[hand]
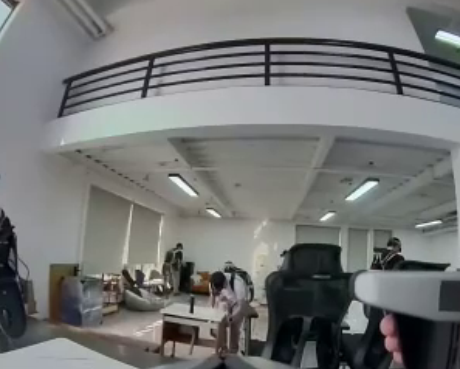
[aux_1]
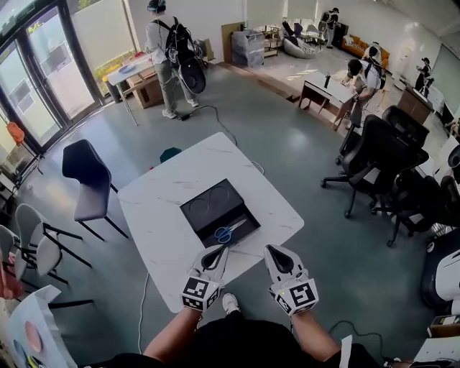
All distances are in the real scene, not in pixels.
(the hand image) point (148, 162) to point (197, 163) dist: 0.92 metres
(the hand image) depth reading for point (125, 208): 5.20 metres
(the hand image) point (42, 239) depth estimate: 2.89 metres
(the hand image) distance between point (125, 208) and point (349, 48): 5.14 metres
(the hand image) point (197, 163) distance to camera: 3.95 metres
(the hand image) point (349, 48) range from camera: 2.73 metres
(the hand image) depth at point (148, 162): 4.09 metres
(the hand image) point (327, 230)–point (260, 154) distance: 3.02 metres
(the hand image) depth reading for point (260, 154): 3.59 metres
